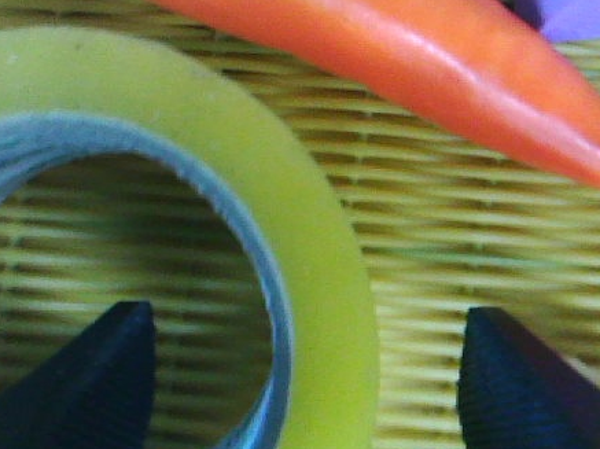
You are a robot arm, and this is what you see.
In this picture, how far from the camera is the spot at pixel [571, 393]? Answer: Depth: 0.086m.
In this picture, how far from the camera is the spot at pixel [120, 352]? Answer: Depth: 0.097m.
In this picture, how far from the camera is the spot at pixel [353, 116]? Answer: Depth: 0.165m.
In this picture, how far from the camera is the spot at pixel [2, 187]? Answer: Depth: 0.153m.
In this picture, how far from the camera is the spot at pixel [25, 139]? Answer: Depth: 0.126m.
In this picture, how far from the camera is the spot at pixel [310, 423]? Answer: Depth: 0.119m.
